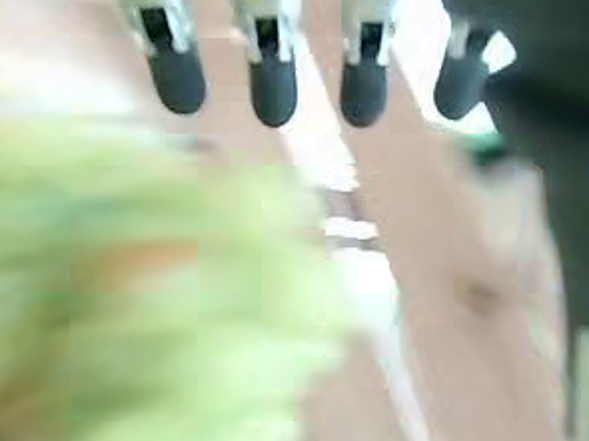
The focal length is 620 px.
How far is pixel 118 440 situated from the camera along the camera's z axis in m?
0.144

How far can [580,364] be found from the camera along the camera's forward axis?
7.9 centimetres

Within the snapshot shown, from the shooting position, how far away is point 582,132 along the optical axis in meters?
0.058

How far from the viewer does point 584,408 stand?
83 mm

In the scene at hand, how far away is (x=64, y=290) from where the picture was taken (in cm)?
15.9

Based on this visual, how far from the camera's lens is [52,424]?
149 mm

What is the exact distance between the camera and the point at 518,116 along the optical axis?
6.4 cm

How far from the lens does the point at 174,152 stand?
0.641 ft

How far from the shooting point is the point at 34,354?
0.154m
